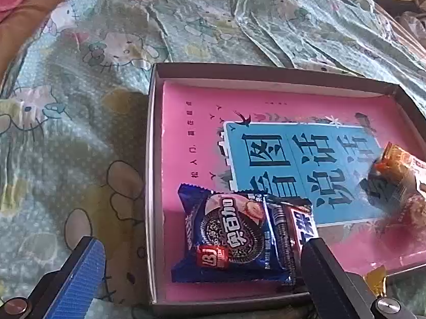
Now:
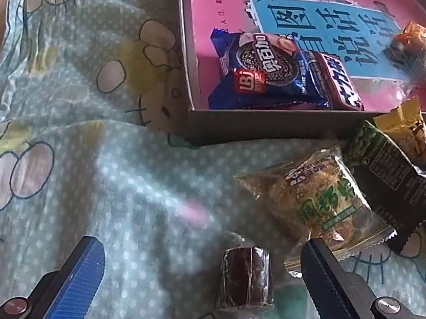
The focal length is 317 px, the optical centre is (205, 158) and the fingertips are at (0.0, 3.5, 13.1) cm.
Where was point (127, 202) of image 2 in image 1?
out of view
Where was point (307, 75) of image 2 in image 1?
[272, 249]
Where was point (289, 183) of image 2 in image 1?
out of view
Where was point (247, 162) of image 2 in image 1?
out of view
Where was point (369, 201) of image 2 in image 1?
out of view
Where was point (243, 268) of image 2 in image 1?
out of view
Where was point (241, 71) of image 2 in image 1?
[204, 249]
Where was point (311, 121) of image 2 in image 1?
[269, 302]
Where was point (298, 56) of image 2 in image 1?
[264, 225]
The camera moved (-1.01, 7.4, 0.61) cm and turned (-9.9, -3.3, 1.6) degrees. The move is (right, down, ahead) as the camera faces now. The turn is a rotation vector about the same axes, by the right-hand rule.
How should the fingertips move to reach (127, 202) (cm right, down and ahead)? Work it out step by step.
In image 1: out of view, so can't triangulate
Depth ≈ 14.9 cm
Right of the camera = (x − centre x) × depth ÷ focal length = (127 − 205) × 14.9 ÷ 317 = -3.7 cm
Down from the camera = (y − centre y) × depth ÷ focal length = (202 − 158) × 14.9 ÷ 317 = 2.1 cm
Offset = (right, down, depth) − fingertips = (-3.7, 2.1, 14.9) − (0.0, 3.5, 13.1) = (-3.7, -1.4, 1.8) cm
If I closed now, would that point be between the fingertips? no
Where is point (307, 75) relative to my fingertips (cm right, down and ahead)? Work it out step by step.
In image 1: (272, 249)
Lens distortion: too large to triangulate
Depth ≈ 18.5 cm
Right of the camera ≈ 6.4 cm
Down from the camera ≈ -5.2 cm
Offset = (right, down, depth) − fingertips = (6.4, -5.2, 18.5) − (0.0, 3.5, 13.1) = (6.4, -8.7, 5.4) cm
If I closed now, would that point be between the fingertips? no
